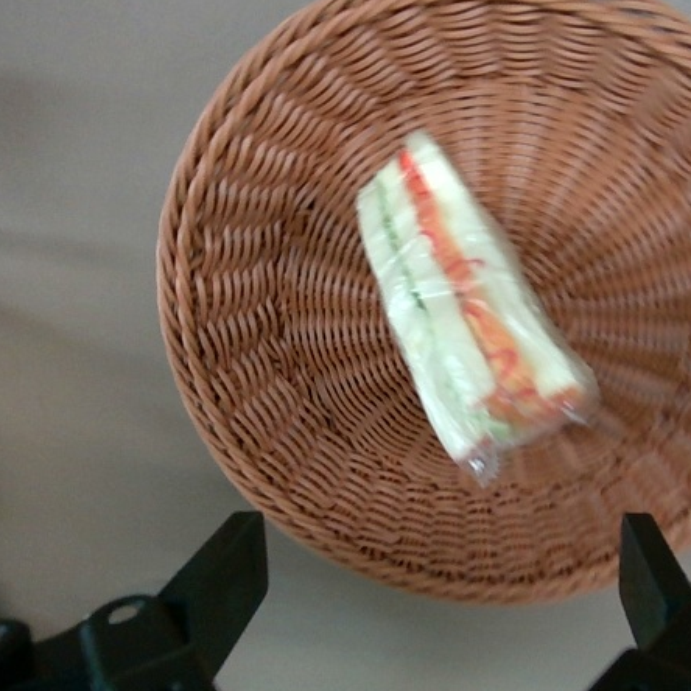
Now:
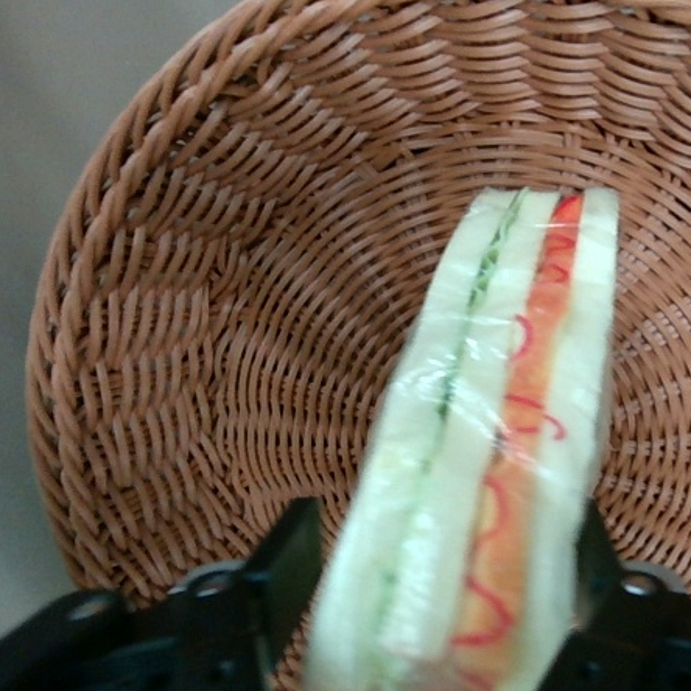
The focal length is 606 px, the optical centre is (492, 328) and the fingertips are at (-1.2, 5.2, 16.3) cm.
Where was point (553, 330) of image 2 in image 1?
[440, 222]
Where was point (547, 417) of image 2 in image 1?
[468, 261]
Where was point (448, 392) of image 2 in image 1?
[415, 293]
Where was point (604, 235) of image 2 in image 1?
[431, 155]
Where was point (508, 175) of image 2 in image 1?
[364, 173]
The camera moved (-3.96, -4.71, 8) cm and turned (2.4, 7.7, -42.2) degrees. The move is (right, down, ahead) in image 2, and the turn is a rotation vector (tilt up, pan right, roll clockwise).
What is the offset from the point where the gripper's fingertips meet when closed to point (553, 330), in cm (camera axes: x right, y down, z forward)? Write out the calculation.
In image 1: (440, 222)
Lens distortion: small
Corrected for the turn = (440, 222) rotated by (-2.4, -7.7, 42.2) degrees = (441, 209)
Parallax in y = 209 - 330 = -121 px
Pixels from centre = 209 - 328 = -119 px
Depth = (focal length * move down - pixels from centre * move ahead) / parallax = (606 * (-4.71) - (-119) * 8) / (-121) = (-2854.26 - (-952)) / (-121) = -1902.26 / (-121) = 15.7 cm
Right of the camera = (x - centre x) * depth / focal length = (553 - 492) * 15.7 / 606 = 1.6 cm
Down from the camera = (y - centre y) * depth / focal length = (330 - 328) * 15.7 / 606 = 0.1 cm
Offset = (right, down, depth) - fingertips = (1.6, 0.1, 15.7) - (-1.2, 5.2, 16.3) = (2.8, -5.1, -0.6) cm
If I closed now, would that point be between the fingertips? no
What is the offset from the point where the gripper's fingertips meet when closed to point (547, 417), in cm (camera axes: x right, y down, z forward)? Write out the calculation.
In image 1: (468, 261)
Lens distortion: small
Corrected for the turn = (468, 261) rotated by (-2.4, -7.7, 42.2) degrees = (436, 256)
Parallax in y = 256 - 417 = -161 px
Pixels from centre = 256 - 328 = -72 px
Depth = (focal length * move down - pixels from centre * move ahead) / parallax = (606 * (-4.71) - (-72) * 8) / (-161) = (-2854.26 - (-576)) / (-161) = -2278.26 / (-161) = 14.2 cm
Right of the camera = (x - centre x) * depth / focal length = (547 - 492) * 14.2 / 606 = 1.3 cm
Down from the camera = (y - centre y) * depth / focal length = (417 - 328) * 14.2 / 606 = 2.1 cm
Offset = (right, down, depth) - fingertips = (1.3, 2.1, 14.2) - (-1.2, 5.2, 16.3) = (2.5, -3.1, -2.1) cm
If I closed now, would that point be between the fingertips? no
